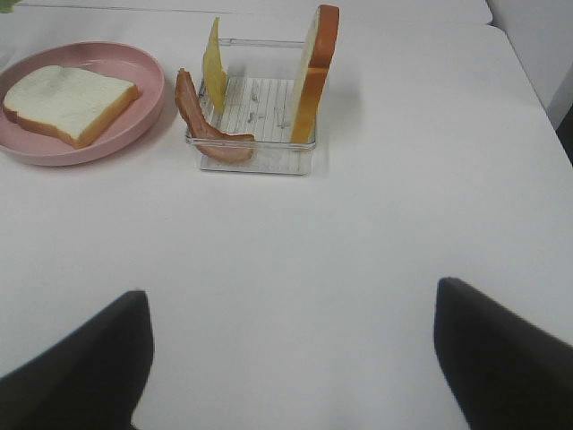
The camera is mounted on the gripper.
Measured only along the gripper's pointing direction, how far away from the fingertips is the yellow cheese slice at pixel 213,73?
17 inches more.
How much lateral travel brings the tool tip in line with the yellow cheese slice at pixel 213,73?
It comes to 3 inches to the left.
